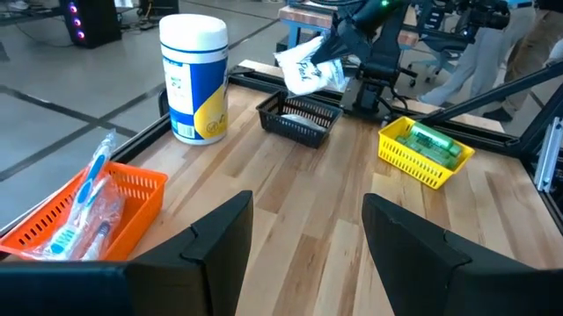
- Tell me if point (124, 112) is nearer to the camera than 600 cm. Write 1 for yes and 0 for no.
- 1
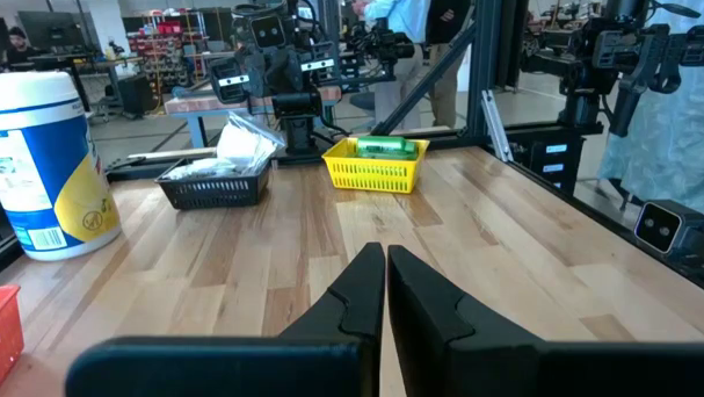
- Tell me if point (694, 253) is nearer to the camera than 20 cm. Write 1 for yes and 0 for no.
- 0
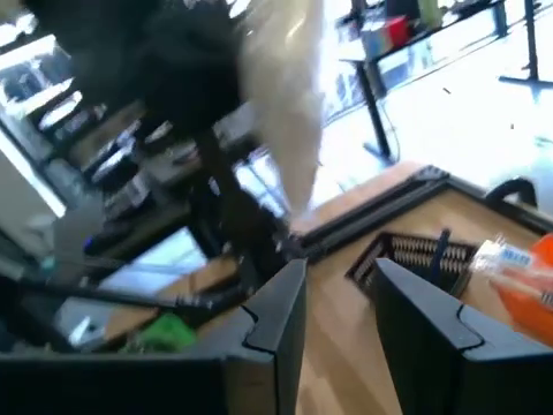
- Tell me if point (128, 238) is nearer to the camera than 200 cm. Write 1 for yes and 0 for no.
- 1
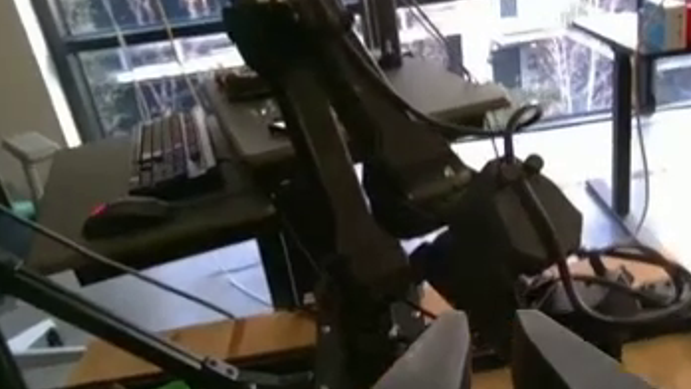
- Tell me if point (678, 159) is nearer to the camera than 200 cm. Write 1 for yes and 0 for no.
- 0
